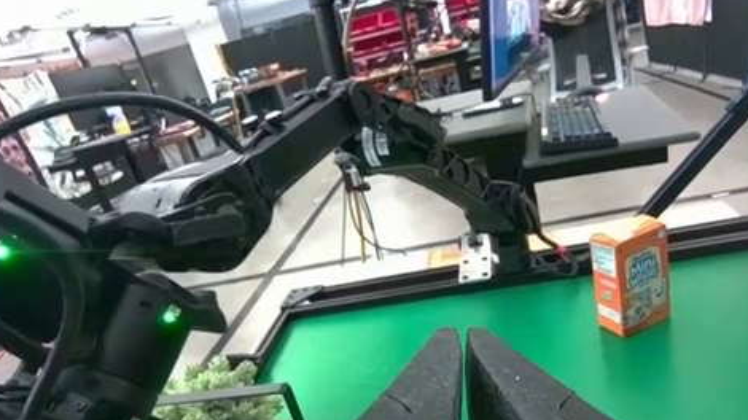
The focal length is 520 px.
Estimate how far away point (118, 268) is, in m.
0.262
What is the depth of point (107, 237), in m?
0.265
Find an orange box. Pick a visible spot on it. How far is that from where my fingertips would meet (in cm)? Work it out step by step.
Where the fingertips would meet: at (463, 349), depth: about 11.0 cm
Orange box: at (631, 244), depth: about 55.8 cm
Ahead = object depth - fingertip depth = 55.8 - 11.0 = 44.8 cm
Right of the fingertips: about 22.4 cm
Down from the fingertips: about -3.6 cm
Distance = sqrt(ahead^2 + right^2 + down^2) = sqrt(44.8^2 + 22.4^2 + (-3.6)^2) = 50.2 cm
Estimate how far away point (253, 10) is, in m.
5.143
